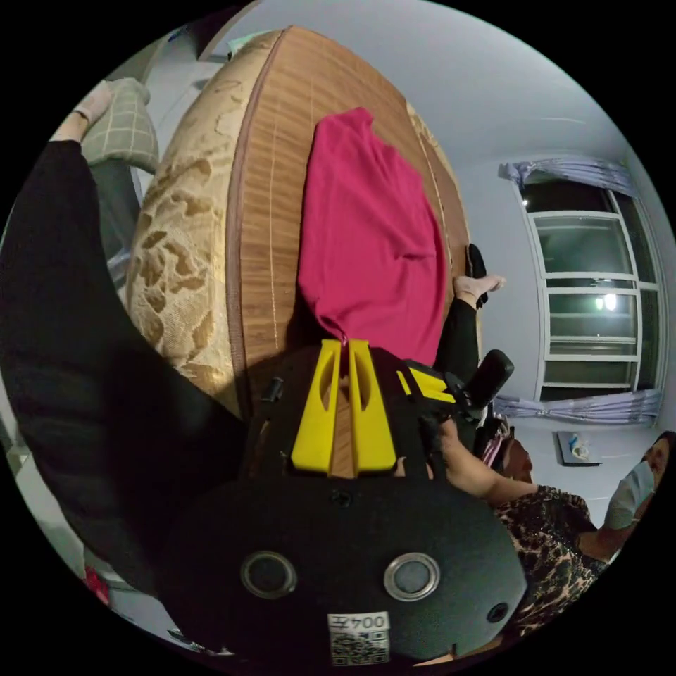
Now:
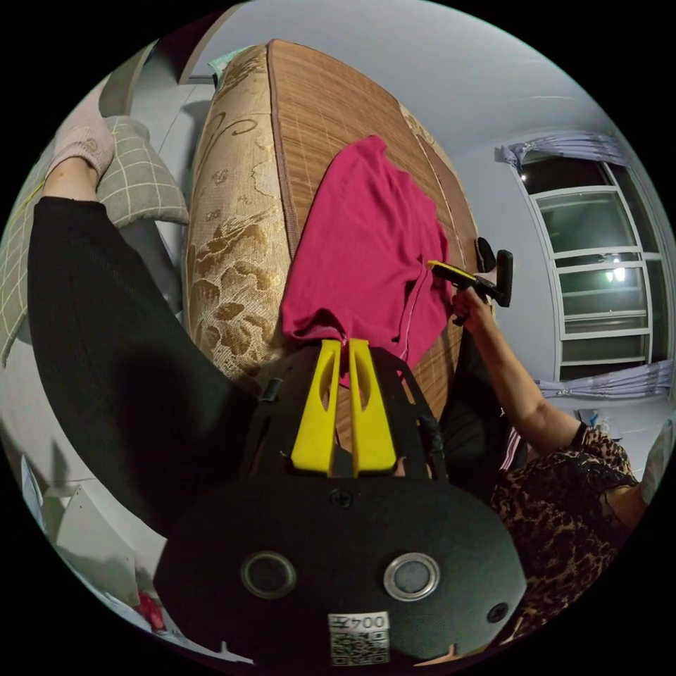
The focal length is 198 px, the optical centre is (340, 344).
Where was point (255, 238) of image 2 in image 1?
[198, 169]
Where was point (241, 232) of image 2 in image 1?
[186, 165]
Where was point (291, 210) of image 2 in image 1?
[244, 148]
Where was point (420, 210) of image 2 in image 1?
[404, 189]
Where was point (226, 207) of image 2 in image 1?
[184, 146]
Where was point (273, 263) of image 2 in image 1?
[208, 192]
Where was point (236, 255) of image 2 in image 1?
[175, 185]
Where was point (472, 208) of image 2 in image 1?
[468, 217]
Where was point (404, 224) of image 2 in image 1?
[381, 193]
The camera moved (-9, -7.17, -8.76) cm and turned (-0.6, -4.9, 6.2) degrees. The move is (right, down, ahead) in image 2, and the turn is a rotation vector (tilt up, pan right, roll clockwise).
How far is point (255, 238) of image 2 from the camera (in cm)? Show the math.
In image 1: (198, 169)
Lens distortion: too large to triangulate
Estimated depth ≈ 29.0 cm
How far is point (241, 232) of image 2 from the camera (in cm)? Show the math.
In image 1: (186, 165)
Lens distortion: too large to triangulate
Estimated depth ≈ 28.3 cm
